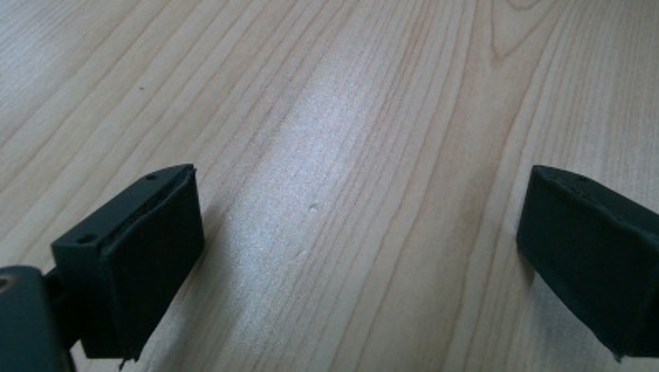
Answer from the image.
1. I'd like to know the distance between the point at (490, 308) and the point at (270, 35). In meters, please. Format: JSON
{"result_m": 0.113}
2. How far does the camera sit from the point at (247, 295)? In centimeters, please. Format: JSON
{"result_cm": 9.4}
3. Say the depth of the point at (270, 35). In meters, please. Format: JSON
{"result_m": 0.130}
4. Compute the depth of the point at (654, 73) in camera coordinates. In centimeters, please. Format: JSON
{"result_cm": 12.2}
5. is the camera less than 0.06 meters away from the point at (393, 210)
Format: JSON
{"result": false}
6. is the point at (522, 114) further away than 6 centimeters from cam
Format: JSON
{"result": true}
